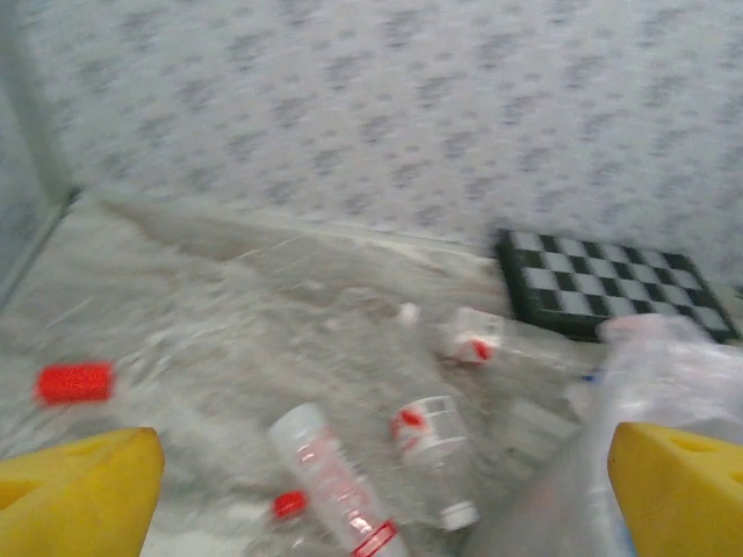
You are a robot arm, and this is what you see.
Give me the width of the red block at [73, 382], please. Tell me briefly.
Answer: The width across the red block at [73, 382] works out to 1.6 in.
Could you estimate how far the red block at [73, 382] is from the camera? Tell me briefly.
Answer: The estimated depth of the red block at [73, 382] from the camera is 17.1 in.
